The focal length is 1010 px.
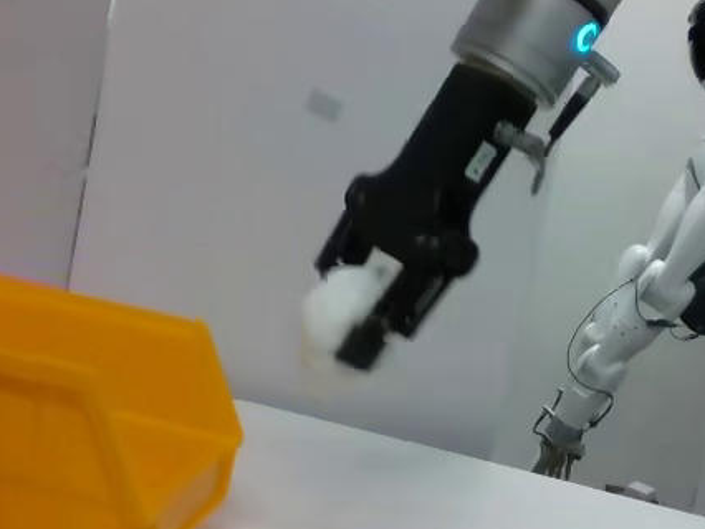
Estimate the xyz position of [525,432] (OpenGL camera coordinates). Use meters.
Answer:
(0.460, -0.448, -2.667)

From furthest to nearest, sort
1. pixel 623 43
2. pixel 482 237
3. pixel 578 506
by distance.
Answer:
pixel 623 43
pixel 482 237
pixel 578 506

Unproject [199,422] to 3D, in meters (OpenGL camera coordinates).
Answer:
(-0.087, -0.091, -0.583)

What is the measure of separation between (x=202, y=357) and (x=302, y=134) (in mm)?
341

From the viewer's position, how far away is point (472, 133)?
562mm

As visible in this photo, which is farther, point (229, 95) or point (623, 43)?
point (623, 43)

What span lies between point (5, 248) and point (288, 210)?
230 millimetres

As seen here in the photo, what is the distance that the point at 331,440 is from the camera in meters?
0.80

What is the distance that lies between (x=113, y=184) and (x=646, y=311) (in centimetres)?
125.3

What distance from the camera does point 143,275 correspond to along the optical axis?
90.3 centimetres

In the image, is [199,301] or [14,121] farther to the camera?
[199,301]

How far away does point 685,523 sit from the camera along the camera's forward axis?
2.517ft

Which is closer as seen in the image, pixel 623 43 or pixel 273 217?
pixel 273 217

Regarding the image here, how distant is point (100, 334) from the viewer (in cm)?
58.3

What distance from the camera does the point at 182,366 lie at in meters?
0.58

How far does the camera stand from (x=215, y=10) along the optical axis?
870 millimetres

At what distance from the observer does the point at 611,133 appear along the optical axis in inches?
100.87

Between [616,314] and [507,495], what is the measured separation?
127.3 cm

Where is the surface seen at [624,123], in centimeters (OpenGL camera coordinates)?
(69.5, 36.2, -255.7)

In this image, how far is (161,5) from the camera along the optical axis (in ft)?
2.87

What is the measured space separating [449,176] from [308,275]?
0.34 meters

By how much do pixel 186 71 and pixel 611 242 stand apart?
6.179ft

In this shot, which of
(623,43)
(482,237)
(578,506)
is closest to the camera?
(578,506)
